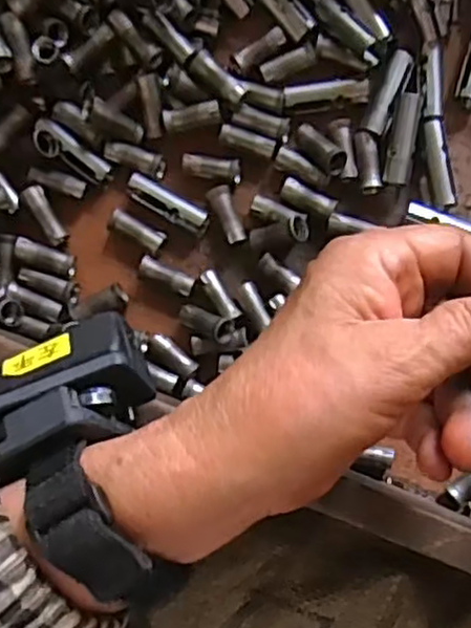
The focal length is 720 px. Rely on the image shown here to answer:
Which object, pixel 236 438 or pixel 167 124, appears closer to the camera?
pixel 236 438

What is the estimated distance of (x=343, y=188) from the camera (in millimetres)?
336

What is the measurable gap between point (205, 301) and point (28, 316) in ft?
0.25

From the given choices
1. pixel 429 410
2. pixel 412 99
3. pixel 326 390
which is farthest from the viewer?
pixel 412 99

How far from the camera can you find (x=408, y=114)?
32.2 centimetres

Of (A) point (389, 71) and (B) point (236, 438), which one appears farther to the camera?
(A) point (389, 71)

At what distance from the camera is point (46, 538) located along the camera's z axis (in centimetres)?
21.7

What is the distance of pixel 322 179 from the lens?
326mm

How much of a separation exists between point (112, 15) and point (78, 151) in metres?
0.06

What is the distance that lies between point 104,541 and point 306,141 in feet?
0.65

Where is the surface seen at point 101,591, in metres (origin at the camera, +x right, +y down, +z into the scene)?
(-0.041, 0.086, 0.216)

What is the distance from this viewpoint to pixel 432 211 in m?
0.32

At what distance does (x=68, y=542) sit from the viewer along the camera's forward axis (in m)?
0.21

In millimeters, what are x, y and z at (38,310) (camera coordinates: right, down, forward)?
(-86, 1, 334)

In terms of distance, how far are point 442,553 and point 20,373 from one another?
0.548 feet

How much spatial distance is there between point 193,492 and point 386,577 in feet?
0.50

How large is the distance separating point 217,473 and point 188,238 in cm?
15.2

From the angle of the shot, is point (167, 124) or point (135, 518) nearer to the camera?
point (135, 518)

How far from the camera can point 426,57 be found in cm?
32.6

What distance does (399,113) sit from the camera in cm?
32.3

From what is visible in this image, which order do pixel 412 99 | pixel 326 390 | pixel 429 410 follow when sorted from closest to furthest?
pixel 326 390
pixel 429 410
pixel 412 99

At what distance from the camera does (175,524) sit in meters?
0.22

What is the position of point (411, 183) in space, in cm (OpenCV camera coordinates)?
(8.0, -5.7, 33.2)
